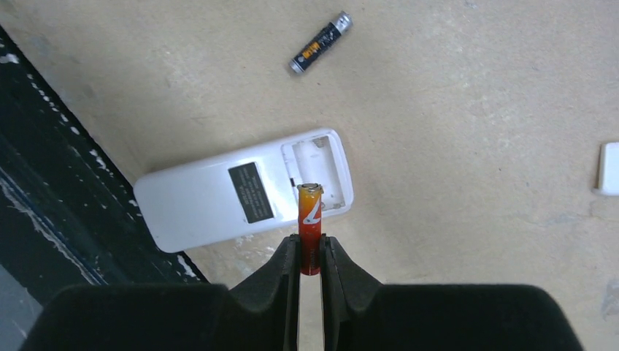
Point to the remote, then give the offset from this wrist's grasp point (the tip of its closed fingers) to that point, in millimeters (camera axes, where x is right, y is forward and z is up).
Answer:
[197, 196], offset (-70, 46, 16)

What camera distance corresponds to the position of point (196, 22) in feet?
0.600

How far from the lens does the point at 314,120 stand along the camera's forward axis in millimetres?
197

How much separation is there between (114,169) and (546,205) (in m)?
0.289

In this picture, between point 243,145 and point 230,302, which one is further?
point 243,145

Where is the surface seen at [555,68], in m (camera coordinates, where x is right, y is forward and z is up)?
(0.142, 0.186, 0.066)

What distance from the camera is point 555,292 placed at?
22.8 cm

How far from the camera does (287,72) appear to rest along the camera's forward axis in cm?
19.0

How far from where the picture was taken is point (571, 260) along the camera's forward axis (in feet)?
0.723

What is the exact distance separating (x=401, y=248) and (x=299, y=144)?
103 millimetres

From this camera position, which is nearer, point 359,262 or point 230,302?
point 230,302

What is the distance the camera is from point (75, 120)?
7.88 inches

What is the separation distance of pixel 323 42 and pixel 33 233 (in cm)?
23.3

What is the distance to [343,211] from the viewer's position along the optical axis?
0.671 feet

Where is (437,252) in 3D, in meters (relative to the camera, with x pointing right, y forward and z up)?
(0.085, 0.221, -0.051)

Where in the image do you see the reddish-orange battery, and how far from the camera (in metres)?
(309,219), 0.137 metres

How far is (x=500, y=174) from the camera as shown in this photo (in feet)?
0.670

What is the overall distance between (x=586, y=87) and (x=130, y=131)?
0.283 metres
